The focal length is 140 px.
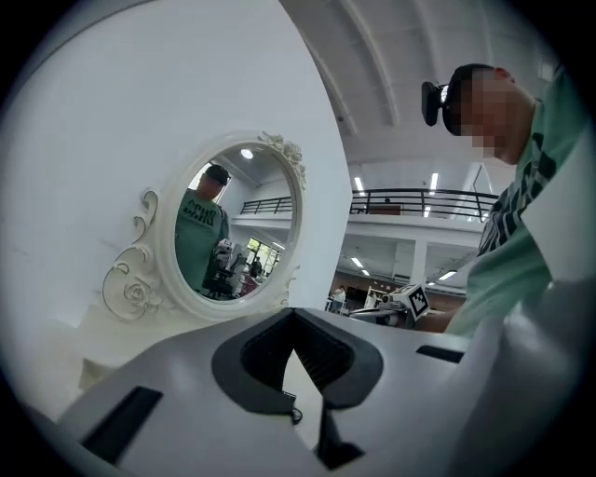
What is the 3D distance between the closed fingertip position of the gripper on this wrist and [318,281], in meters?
0.816

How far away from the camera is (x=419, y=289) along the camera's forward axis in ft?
0.808

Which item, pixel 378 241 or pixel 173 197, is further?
pixel 378 241

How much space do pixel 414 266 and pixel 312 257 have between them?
2550mm

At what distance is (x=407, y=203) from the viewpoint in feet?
9.735

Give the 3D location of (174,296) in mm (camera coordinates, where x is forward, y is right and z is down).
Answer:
(270, -306, 146)

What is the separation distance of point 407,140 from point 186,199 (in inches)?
222.91

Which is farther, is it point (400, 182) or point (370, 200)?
point (400, 182)

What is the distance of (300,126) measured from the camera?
589mm

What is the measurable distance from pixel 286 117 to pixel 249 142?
280mm

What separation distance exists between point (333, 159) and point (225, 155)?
0.816 meters

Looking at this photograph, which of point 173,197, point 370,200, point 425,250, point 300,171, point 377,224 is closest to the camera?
point 173,197

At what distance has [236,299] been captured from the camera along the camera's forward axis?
1.492 ft

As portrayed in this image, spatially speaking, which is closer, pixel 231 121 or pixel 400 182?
pixel 231 121

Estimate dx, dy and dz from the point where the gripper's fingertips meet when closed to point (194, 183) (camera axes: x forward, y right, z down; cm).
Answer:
(18.7, -26.9, -19.1)

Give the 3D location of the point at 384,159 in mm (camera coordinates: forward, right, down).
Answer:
(3920, 2916, -2642)

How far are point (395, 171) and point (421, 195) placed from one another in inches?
68.08

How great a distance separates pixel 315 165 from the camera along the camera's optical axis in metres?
0.718

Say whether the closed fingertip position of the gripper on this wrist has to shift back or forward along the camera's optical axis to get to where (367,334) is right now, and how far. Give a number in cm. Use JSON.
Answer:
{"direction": "back", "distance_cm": 5.5}

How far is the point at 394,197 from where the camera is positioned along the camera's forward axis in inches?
127.16

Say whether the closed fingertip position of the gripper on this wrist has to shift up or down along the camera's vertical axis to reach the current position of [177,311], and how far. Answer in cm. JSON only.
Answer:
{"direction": "down", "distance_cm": 14.1}

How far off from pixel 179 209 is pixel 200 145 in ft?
0.574

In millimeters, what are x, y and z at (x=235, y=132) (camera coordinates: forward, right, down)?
(347, -188, -320)

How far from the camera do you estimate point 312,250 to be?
76.6cm

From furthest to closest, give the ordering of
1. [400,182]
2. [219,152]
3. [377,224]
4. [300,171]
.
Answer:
[400,182]
[377,224]
[300,171]
[219,152]

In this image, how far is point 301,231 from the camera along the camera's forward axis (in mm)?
645

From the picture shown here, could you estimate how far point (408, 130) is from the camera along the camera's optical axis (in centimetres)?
306.5
